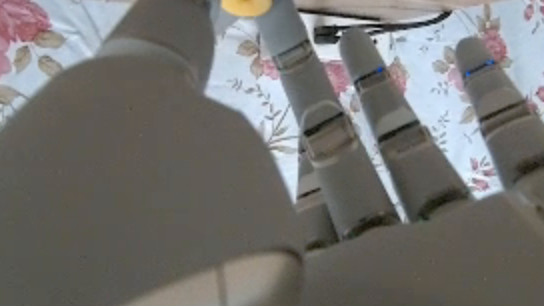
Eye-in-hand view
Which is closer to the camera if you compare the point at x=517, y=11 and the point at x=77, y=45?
The point at x=77, y=45.
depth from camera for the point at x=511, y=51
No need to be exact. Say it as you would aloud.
Six hundred eleven millimetres.
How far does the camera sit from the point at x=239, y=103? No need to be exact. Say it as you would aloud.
Five hundred sixteen millimetres.
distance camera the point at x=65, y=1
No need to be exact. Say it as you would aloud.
Four hundred thirty-eight millimetres.
